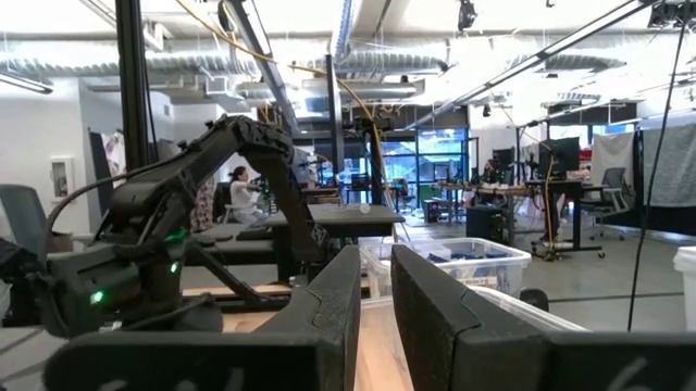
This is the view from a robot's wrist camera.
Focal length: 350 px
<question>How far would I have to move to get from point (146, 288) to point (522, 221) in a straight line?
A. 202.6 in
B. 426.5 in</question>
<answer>A.</answer>
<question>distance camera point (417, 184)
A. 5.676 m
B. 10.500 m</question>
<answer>A.</answer>
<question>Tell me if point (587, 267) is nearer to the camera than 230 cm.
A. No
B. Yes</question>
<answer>A.</answer>
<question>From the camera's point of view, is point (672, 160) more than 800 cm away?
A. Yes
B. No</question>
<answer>B.</answer>
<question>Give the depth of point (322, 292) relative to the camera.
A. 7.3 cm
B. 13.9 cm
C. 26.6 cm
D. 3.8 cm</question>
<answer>A.</answer>
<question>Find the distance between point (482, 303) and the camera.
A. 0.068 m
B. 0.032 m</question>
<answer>A.</answer>
